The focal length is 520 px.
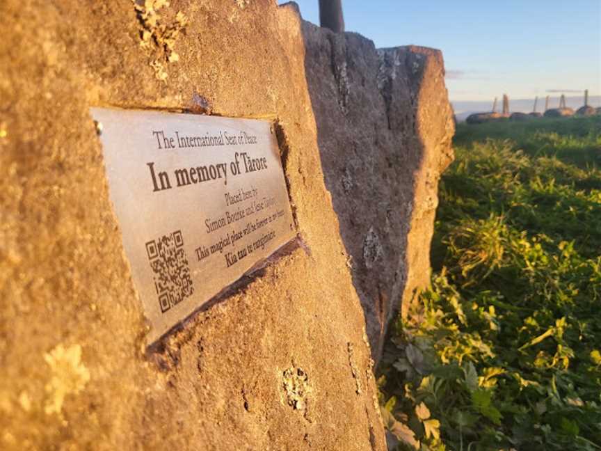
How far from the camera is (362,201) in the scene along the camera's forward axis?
2898mm

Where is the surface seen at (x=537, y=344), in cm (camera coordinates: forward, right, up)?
(344, 156, -78)

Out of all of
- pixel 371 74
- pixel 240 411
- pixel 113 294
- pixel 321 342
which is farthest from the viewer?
pixel 371 74

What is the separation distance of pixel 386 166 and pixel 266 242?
2037mm

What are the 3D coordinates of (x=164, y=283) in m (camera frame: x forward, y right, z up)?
(0.96, -0.25, -0.11)

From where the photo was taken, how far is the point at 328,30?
9.50 ft

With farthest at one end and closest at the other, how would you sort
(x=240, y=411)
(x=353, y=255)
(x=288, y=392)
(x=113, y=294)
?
(x=353, y=255), (x=288, y=392), (x=240, y=411), (x=113, y=294)

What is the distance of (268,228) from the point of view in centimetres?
146

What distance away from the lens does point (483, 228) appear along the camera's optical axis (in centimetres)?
477

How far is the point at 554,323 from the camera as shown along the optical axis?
3.66 meters

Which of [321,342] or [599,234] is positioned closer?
[321,342]

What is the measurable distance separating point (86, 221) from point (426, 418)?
2.05 metres

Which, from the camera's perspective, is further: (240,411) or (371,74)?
(371,74)

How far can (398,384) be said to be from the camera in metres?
2.88

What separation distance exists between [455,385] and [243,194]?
202 cm

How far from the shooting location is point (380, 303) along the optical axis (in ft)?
9.53

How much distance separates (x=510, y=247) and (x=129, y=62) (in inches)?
169

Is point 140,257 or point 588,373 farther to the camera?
point 588,373

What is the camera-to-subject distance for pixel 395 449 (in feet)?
6.95

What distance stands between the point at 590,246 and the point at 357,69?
10.7 feet

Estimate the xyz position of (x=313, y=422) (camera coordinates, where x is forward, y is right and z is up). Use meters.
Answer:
(1.38, 0.03, -0.52)

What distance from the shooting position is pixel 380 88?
3.41 meters

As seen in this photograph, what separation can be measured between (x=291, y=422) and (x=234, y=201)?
56 cm
